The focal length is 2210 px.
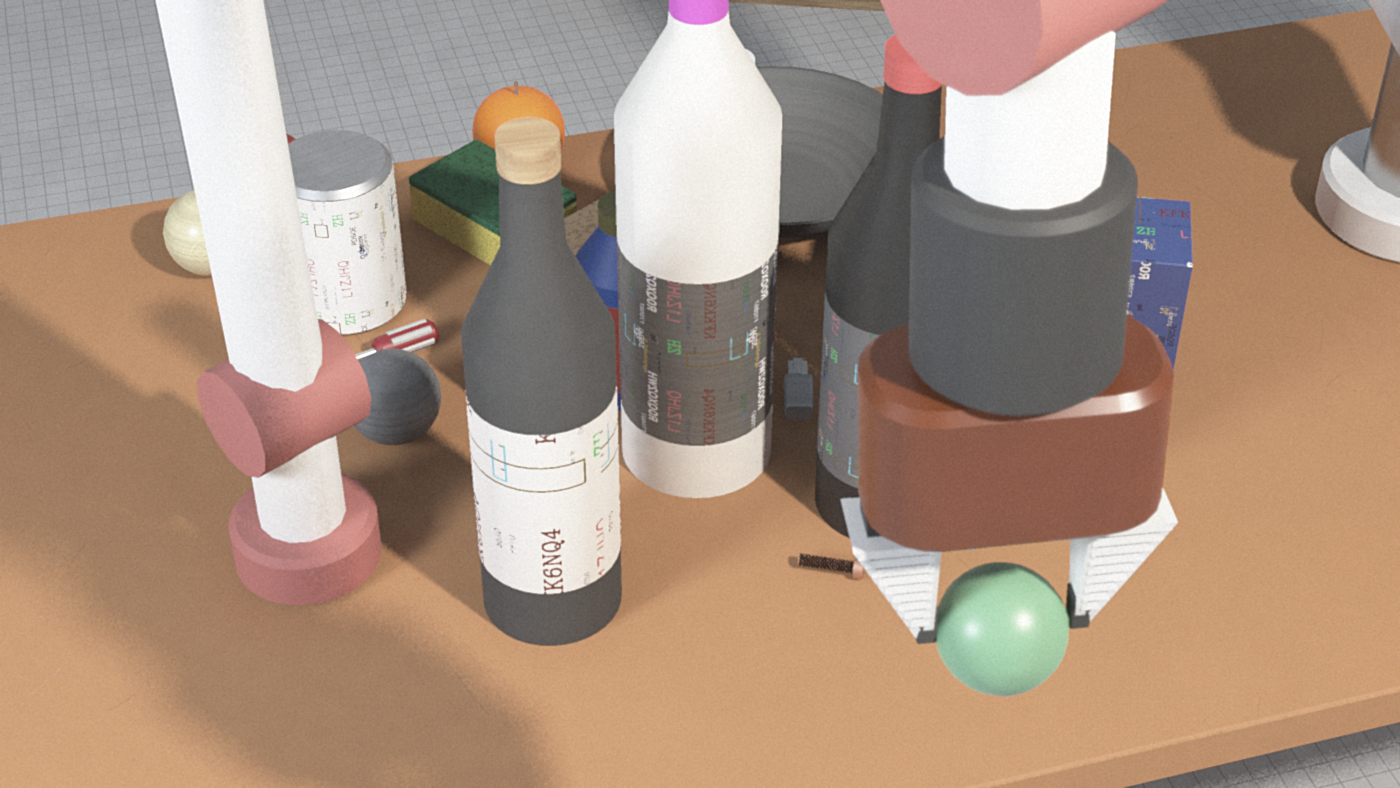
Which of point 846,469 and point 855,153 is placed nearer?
point 846,469

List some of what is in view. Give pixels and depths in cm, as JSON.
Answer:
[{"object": "can", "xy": [350, 228], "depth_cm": 132.8}]

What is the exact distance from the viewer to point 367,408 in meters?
1.161

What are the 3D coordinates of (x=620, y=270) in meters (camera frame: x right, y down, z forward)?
(-0.043, -0.067, 1.204)

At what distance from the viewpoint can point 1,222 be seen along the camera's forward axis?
2507 mm

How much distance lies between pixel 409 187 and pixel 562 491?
0.414 m

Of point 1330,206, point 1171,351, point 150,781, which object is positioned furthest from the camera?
point 1330,206

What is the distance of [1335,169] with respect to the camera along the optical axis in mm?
1467

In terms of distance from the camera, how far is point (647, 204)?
3.768 feet

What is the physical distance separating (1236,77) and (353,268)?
681mm

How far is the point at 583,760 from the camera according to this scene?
1.121m

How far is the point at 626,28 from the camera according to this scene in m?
2.836

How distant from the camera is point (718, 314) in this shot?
118.6 cm

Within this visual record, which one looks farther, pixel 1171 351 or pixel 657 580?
pixel 1171 351

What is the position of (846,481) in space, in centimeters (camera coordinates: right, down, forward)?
(8.1, 4.8, 122.1)

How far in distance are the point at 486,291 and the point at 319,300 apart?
32.6 centimetres

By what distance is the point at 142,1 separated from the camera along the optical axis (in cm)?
288.3

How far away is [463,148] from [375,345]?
0.189m
